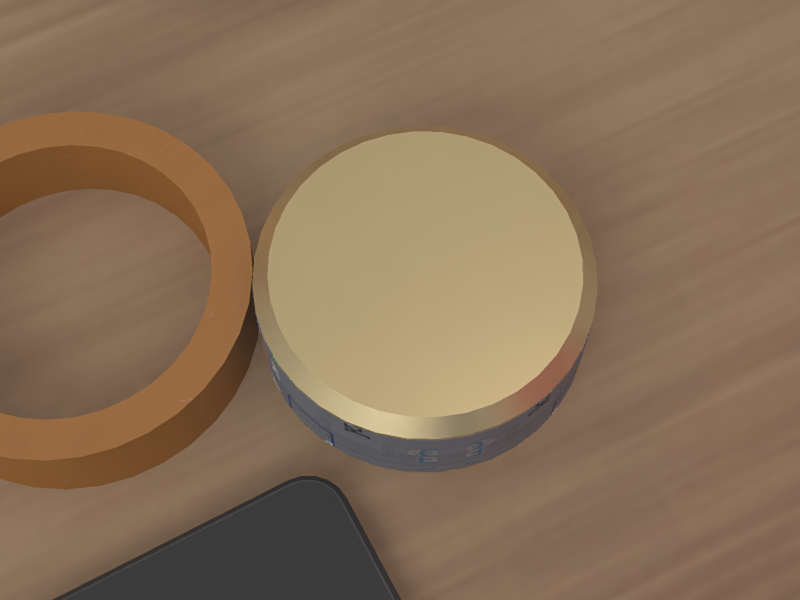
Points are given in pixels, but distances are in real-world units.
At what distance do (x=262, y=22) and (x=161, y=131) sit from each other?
0.200 ft

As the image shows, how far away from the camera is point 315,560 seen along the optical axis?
1.137 ft

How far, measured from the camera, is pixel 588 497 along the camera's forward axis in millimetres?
362

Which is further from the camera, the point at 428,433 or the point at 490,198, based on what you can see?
the point at 490,198

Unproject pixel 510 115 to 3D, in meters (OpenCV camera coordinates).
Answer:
(0.031, -0.052, 0.407)

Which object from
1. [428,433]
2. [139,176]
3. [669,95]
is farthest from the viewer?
[669,95]

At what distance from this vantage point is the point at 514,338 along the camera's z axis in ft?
1.120

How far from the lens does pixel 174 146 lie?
0.375 m

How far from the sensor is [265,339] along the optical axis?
34.5cm

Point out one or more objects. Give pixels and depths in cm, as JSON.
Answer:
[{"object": "can", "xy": [424, 297], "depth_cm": 34.6}]

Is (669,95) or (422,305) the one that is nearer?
(422,305)

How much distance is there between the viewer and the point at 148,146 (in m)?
0.375

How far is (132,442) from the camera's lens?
1.128 ft

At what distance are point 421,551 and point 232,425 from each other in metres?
0.059

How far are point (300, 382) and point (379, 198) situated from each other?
51 millimetres

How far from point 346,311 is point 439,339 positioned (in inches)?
0.92

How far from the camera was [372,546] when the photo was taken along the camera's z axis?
35.0 cm

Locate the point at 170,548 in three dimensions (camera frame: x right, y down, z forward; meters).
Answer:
(-0.056, 0.060, 0.348)
